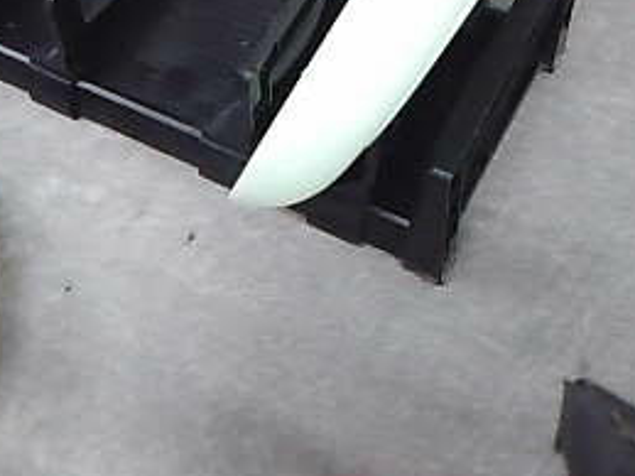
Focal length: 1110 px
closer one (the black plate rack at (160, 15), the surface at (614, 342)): surface at (614, 342)
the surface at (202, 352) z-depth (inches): 16.5
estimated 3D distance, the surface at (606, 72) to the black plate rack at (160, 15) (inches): 7.5
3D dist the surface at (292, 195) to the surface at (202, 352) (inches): 3.9
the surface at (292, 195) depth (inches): 13.6
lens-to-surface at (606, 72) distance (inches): 18.3
